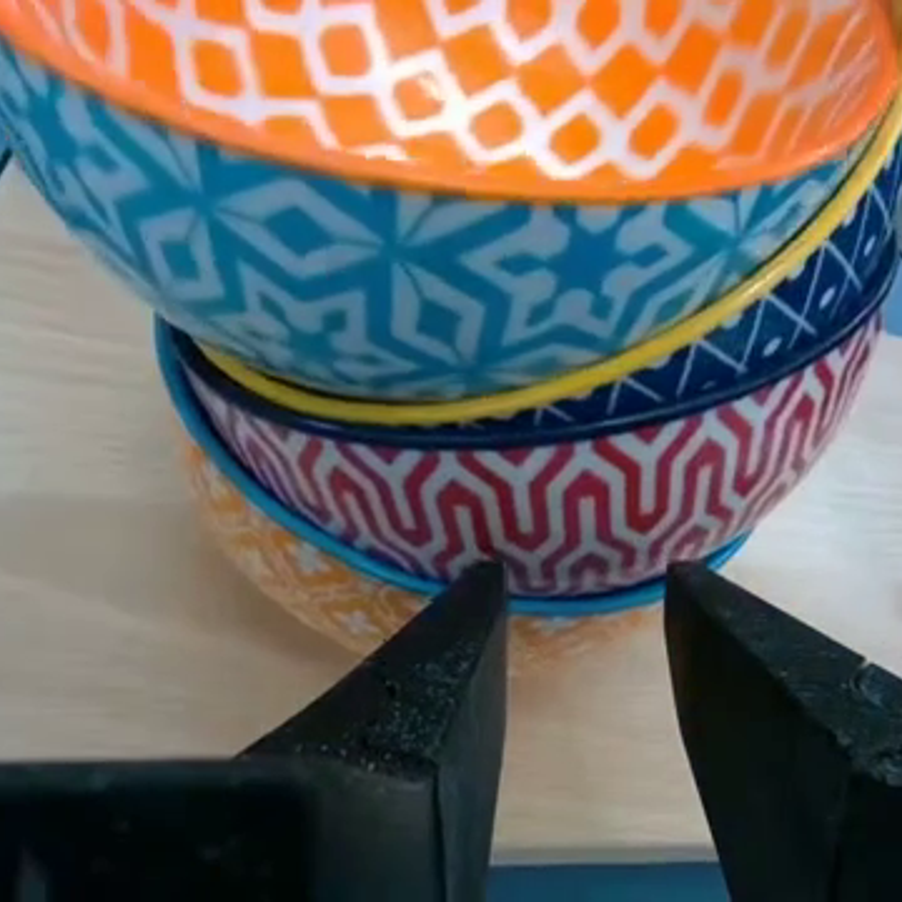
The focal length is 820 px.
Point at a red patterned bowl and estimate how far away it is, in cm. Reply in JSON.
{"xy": [592, 504], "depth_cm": 10.6}
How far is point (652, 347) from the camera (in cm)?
9.1
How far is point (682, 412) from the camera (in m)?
0.098
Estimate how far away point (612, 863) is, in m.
0.166
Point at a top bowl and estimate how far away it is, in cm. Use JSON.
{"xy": [632, 101], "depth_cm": 14.1}
